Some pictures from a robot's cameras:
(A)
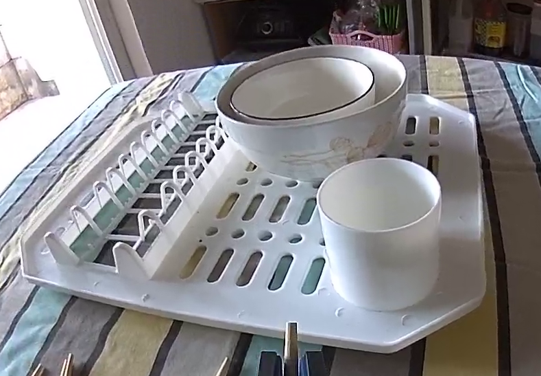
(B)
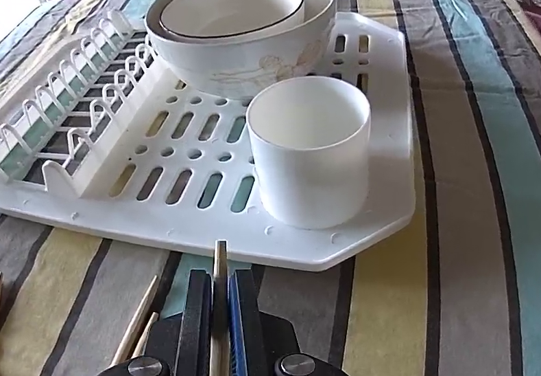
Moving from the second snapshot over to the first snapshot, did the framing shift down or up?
Up.
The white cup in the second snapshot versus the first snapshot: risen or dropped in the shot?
Risen.
